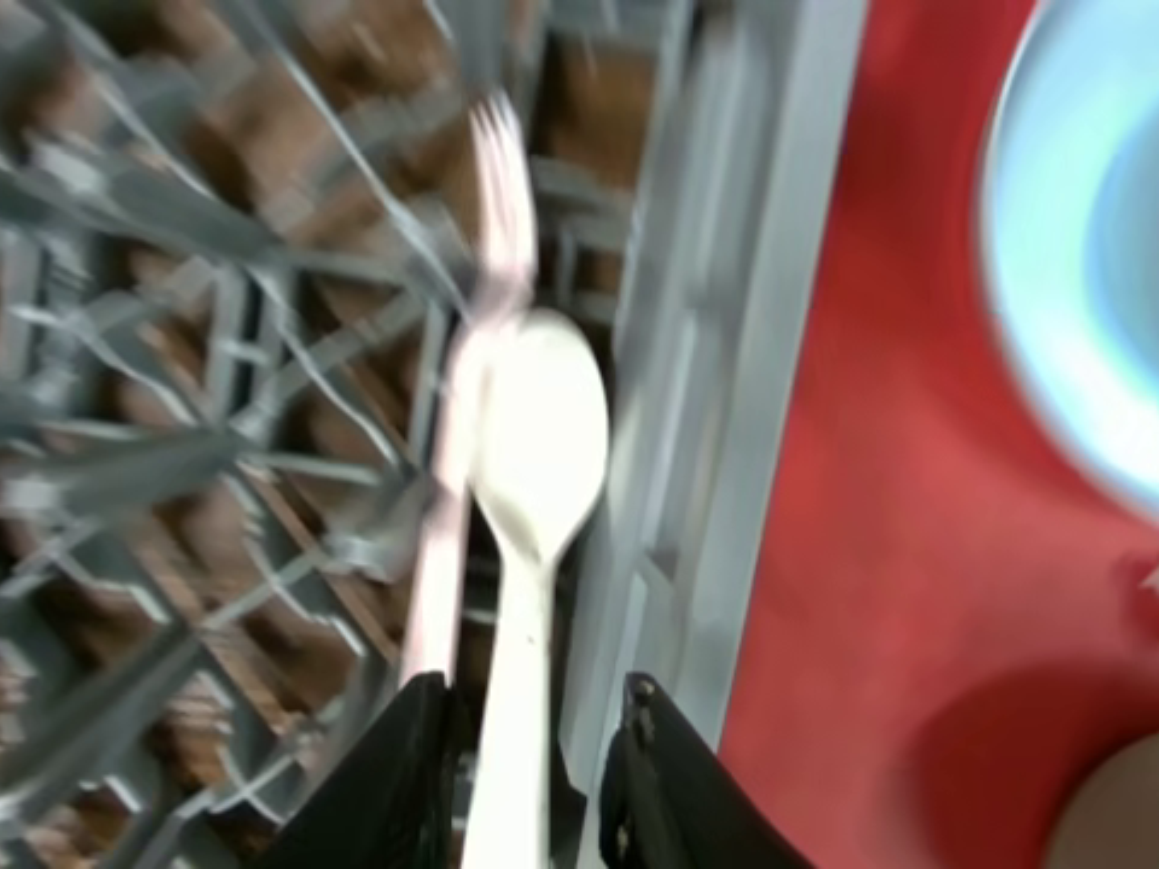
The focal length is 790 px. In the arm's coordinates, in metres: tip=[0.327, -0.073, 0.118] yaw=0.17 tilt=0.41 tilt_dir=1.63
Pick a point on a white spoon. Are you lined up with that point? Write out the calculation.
White spoon: pixel (542, 462)
Where the gripper would land: (518, 561)
Error right in the picture ≈ 0.005 m
Error up in the picture ≈ 0.023 m
Picture right, in the arm's axes = (cos(yaw), sin(yaw)) = (cos(0.17), sin(0.17)) = (0.986, 0.169)
Picture up, in the arm's axes = (-sin(yaw), cos(yaw)) = (-0.169, 0.986)
Move = error right × picture right + error up × picture up = 0.005 × (0.986, 0.169) + 0.023 × (-0.169, 0.986) = (0.001, 0.024) m
New position = tip + move = (0.327, -0.073) + (0.001, 0.024) = (0.328, -0.049) m
Distance to move = √(0.001² + 0.024²) = 0.024 m
Lined up (within 0.02 m)? 0.024 ≥ 0.02, so no
